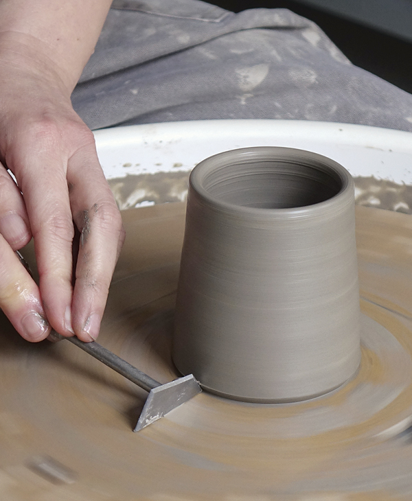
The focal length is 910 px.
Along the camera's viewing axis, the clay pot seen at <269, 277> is 413 mm out.
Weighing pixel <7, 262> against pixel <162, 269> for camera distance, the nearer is pixel <7, 262>.
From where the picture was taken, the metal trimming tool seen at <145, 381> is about 426 mm away.
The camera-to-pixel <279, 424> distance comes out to 423 mm.
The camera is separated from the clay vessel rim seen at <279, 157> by 464 mm.
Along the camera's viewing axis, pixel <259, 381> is 428 mm out.
